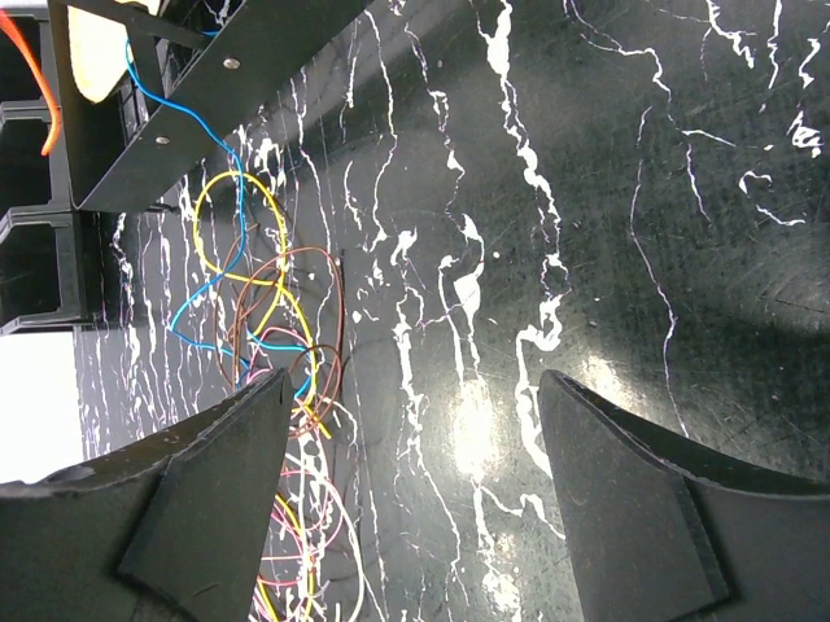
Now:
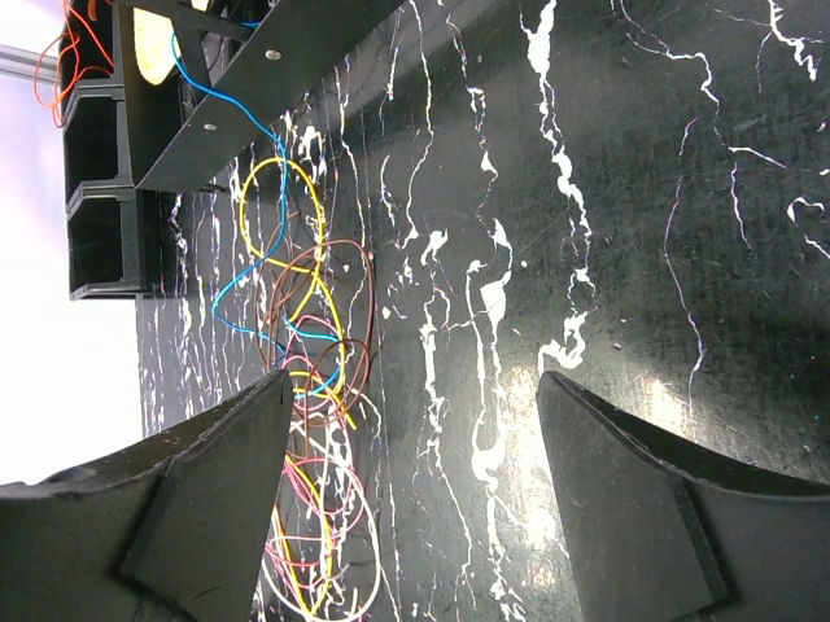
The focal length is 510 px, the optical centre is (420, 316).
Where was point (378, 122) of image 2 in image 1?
[338, 130]
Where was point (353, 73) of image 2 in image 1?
[310, 84]
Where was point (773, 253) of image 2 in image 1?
[730, 223]
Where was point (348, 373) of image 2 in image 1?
[319, 382]
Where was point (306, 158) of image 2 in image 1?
[263, 170]
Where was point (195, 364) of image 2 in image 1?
[145, 393]
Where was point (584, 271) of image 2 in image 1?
[555, 256]
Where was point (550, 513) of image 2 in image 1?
[540, 497]
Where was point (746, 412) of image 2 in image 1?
[718, 372]
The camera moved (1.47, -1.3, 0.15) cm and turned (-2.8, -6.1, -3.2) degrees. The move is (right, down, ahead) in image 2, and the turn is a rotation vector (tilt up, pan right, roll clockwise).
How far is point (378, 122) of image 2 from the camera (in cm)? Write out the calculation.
Match in image 1: (338, 130)
Lens distortion: small
Without the rotation = (338, 130) rotated by (2.8, 6.1, 3.2) degrees = (403, 100)
Disparity in x = 403 − 378 = 25 px
Pixels from centre = 403 − 420 = -17 px
Depth = (focal length × move right − pixels from centre × move ahead) ÷ disparity = (510 × 1.47 − (-17) × 0.15) ÷ 25 = (749.7 − (-2.55)) ÷ 25 = 752.25 ÷ 25 = 30.1 cm
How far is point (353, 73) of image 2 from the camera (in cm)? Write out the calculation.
Match in image 1: (310, 84)
Lens distortion: small
Without the rotation = (310, 84) rotated by (2.8, 6.1, 3.2) degrees = (378, 53)
Disparity in x = 378 − 353 = 25 px
Pixels from centre = 378 − 420 = -42 px
Depth = (focal length × move right − pixels from centre × move ahead) ÷ disparity = (510 × 1.47 − (-42) × 0.15) ÷ 25 = (749.7 − (-6.3)) ÷ 25 = 756 ÷ 25 = 30.2 cm
